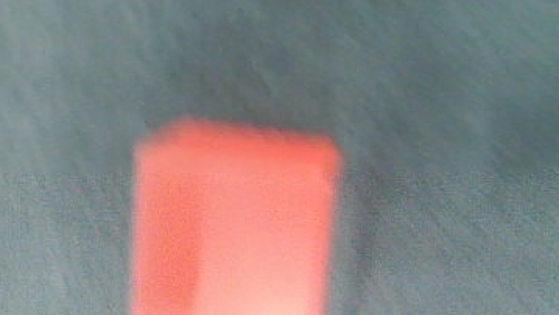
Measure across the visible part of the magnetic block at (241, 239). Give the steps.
Physical size ≈ 3.8 cm
Opposite edges: (133, 228), (329, 249)
Size in pixels = sqrt((329 - 133)^2 + (249 - 228)^2) = 197 px
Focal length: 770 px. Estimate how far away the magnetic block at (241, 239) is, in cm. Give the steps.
Depth = focal length * physical size / size in pixels = 770 * 3.8 / 197 = 14.9 cm
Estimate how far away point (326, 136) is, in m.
0.166
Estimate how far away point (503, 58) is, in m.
0.160
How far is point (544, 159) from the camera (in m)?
0.165
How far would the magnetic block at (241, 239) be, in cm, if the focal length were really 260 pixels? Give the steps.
Depth = focal length * physical size / size in pixels = 260 * 3.8 / 197 = 5.0 cm
